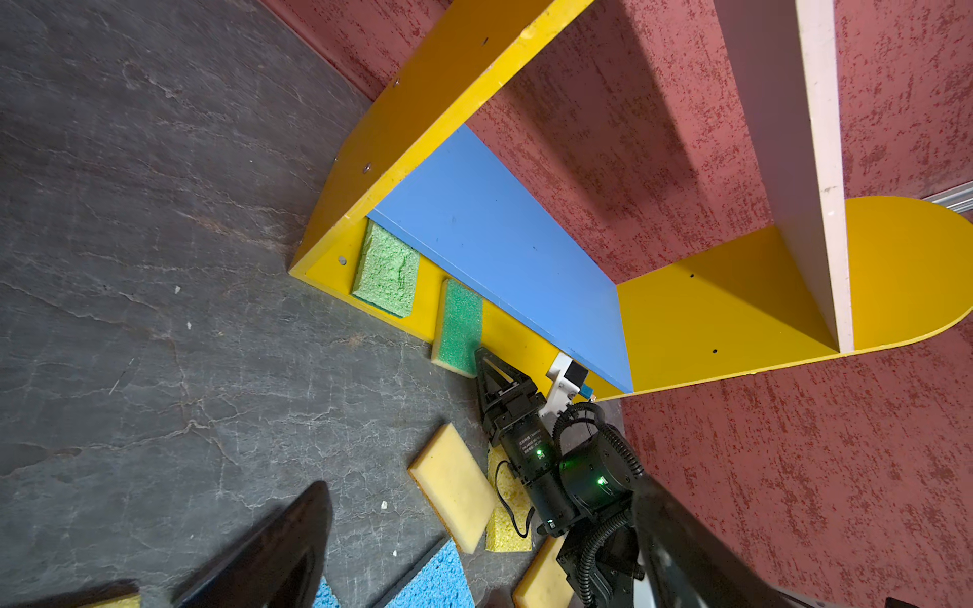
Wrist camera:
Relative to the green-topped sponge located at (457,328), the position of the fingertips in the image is lower.
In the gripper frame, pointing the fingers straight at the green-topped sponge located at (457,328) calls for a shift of 2.9 cm to the left and 15.0 cm down.
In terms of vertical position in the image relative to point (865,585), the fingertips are further up.
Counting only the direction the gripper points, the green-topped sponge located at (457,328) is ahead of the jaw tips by 33.8 cm.
